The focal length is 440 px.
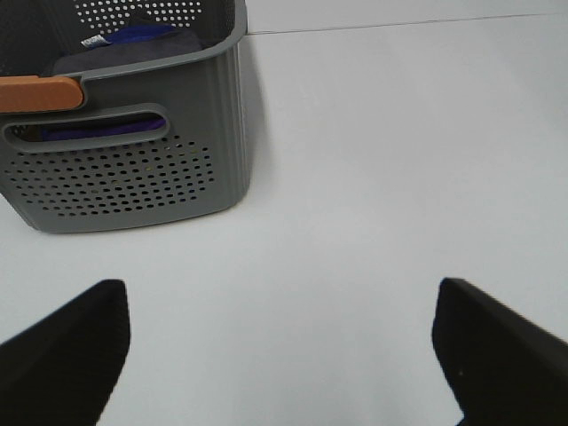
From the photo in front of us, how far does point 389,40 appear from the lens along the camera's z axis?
63.1 centimetres

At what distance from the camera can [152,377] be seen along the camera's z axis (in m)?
0.343

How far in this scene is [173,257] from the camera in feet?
1.345

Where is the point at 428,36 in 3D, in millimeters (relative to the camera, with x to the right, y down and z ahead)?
(209, -225, 634)

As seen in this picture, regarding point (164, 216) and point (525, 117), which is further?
point (525, 117)

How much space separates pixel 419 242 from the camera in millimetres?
413

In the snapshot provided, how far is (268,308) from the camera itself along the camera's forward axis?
37.6 cm

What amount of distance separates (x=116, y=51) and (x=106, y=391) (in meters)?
0.497

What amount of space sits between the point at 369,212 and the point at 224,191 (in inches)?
5.70

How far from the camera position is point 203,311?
1.230 ft

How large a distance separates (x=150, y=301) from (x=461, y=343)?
323 millimetres

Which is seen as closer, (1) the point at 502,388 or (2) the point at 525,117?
(1) the point at 502,388

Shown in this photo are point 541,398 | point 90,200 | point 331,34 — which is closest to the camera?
point 541,398

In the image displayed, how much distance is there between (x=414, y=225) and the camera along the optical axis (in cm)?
42.5

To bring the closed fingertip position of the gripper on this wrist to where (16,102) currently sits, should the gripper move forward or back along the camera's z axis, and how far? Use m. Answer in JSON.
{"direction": "forward", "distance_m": 0.164}

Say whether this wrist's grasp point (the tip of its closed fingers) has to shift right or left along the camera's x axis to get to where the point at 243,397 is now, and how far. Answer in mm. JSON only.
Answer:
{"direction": "left", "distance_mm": 29}

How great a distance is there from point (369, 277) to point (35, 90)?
0.970 ft

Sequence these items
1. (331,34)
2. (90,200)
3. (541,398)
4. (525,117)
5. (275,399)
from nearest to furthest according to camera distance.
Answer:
(541,398) < (275,399) < (90,200) < (525,117) < (331,34)

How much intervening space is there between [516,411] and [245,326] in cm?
30.0

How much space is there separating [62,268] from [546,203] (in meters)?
0.469

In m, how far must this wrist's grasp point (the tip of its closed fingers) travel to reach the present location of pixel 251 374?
0.249

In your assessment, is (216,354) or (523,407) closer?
(523,407)

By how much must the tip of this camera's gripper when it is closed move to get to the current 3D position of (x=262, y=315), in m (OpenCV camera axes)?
(-0.017, 0.072, 0.251)

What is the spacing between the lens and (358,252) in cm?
40.8

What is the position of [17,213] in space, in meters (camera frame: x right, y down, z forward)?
(-0.263, 0.020, 0.440)

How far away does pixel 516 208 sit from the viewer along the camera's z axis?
0.436 m

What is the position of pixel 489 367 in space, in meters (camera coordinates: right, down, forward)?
(0.044, 0.037, 0.094)
